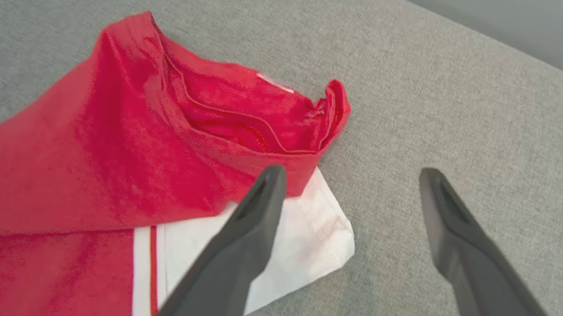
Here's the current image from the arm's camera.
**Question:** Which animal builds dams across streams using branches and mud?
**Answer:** The beaver builds dams from branches and mud.

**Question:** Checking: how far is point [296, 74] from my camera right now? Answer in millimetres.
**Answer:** 241

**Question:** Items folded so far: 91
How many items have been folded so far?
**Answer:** 91 items

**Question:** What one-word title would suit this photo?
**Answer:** Laundry

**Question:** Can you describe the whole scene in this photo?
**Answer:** A red and white piece of clothing lies loosely on a grey, speckled surface. Two dark gripper fingers reach in from the bottom of the view, one of them overlapping the white part of the cloth.

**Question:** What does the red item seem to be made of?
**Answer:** It seems to be made of soft fabric.

